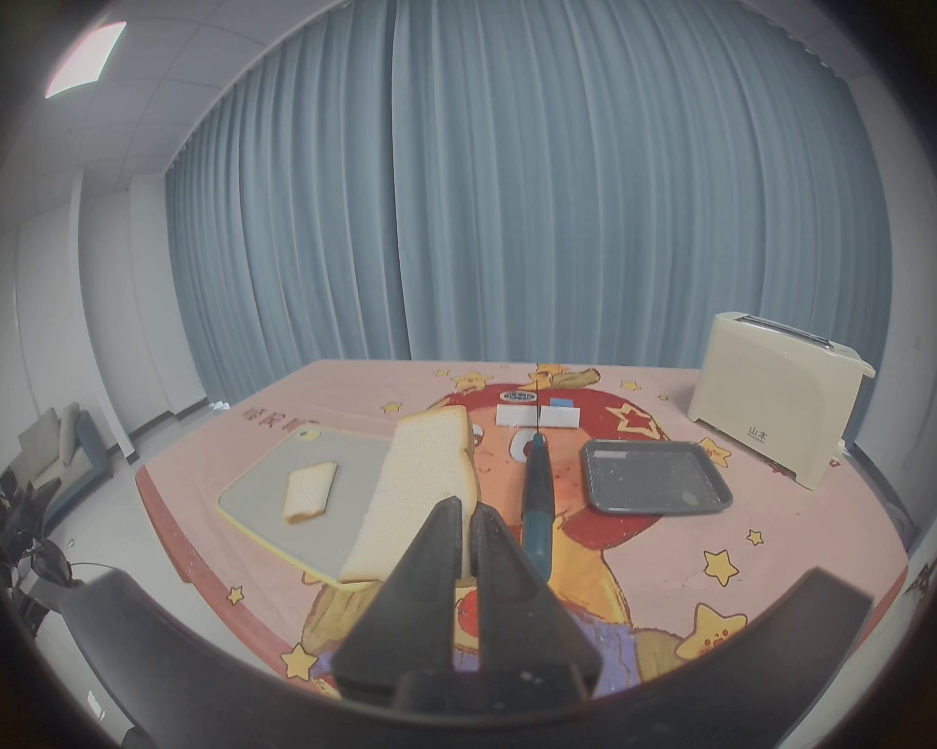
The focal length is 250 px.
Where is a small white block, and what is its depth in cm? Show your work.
Pixel: (509, 414)
Endpoints: (496, 415), (536, 415)
Apparent size = 536 - 496 = 40 px
True size ≈ 5.7 cm
Depth = focal length * true size / apparent size = 250 * 5.7 / 40 = 35.6 cm
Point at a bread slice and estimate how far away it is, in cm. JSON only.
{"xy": [307, 484], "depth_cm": 24.4}
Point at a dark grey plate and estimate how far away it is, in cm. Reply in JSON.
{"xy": [632, 477], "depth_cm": 23.0}
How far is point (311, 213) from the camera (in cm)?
107.1
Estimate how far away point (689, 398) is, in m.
0.359
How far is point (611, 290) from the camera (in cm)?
88.3
